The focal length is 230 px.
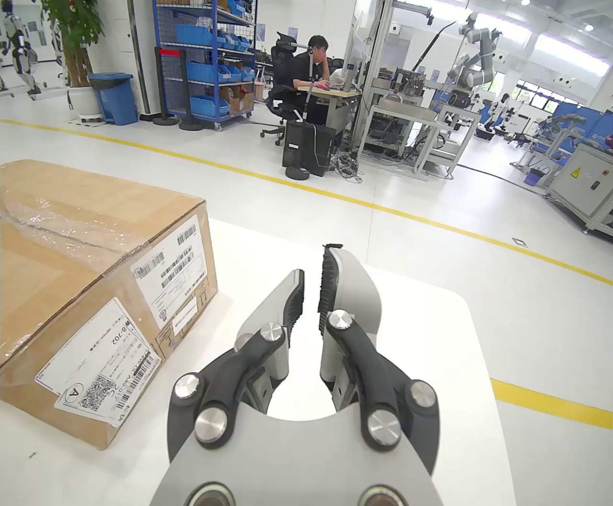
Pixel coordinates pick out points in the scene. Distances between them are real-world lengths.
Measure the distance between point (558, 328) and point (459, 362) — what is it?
160.3 centimetres

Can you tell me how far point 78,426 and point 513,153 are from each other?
6624mm

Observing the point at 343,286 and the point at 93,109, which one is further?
the point at 93,109

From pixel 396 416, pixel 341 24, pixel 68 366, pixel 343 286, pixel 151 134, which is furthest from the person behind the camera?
pixel 341 24

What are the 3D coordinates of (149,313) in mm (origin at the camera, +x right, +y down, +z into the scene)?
(-160, 54, 241)

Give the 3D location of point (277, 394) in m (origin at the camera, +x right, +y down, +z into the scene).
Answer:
(-0.032, 0.165, 0.291)

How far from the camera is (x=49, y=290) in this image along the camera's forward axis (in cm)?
16.3

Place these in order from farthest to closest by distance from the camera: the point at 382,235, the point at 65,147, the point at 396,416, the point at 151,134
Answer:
the point at 151,134 → the point at 65,147 → the point at 382,235 → the point at 396,416

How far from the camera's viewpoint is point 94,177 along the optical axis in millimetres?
299

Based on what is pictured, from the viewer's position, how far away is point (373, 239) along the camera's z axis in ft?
5.375

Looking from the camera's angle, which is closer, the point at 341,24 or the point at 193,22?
the point at 193,22

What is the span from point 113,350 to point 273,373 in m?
0.211

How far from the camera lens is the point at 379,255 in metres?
1.521

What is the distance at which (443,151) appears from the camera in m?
3.109

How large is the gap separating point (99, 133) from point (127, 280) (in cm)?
347.1

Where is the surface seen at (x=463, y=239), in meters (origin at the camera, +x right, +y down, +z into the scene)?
(1.268, -0.168, 1.806)

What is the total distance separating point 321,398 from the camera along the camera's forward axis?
29.2 centimetres

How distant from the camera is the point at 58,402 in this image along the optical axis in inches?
6.56

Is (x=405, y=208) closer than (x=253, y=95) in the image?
Yes

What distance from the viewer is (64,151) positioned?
208.8 centimetres

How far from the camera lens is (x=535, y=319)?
1316mm

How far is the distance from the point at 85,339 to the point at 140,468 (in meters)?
0.144

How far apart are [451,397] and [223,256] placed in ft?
1.379
